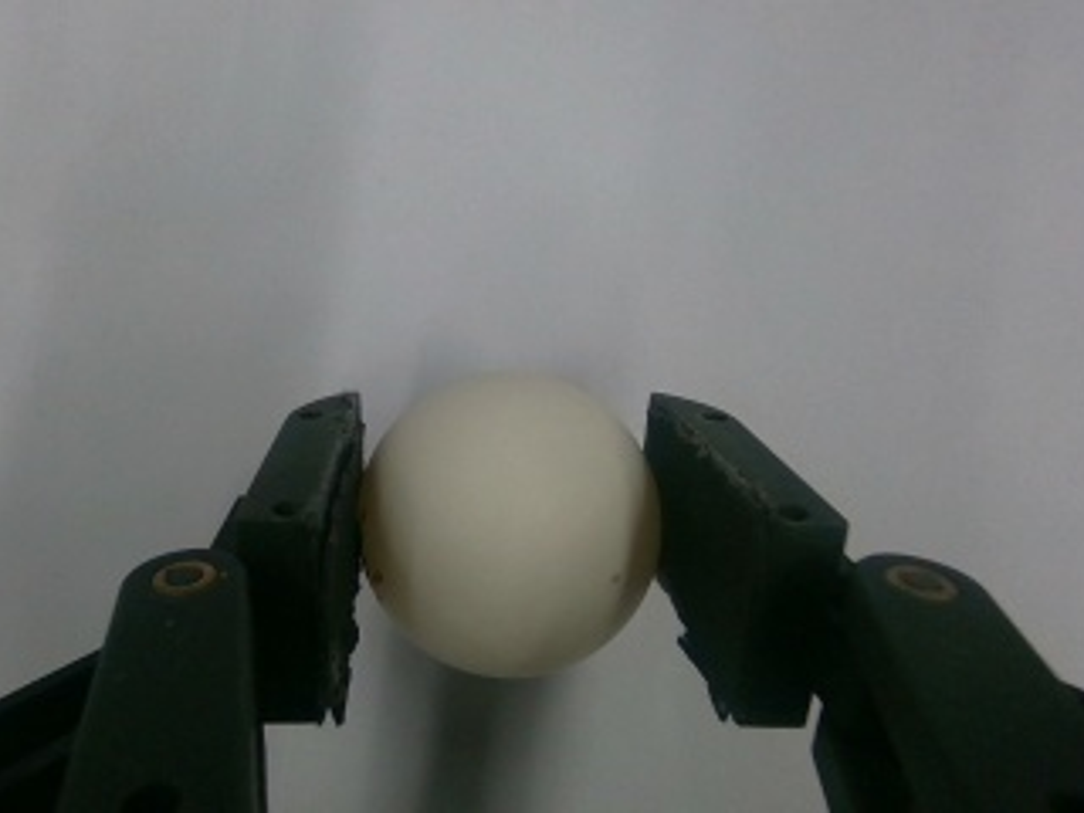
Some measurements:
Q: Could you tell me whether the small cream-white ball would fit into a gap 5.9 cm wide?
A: Yes
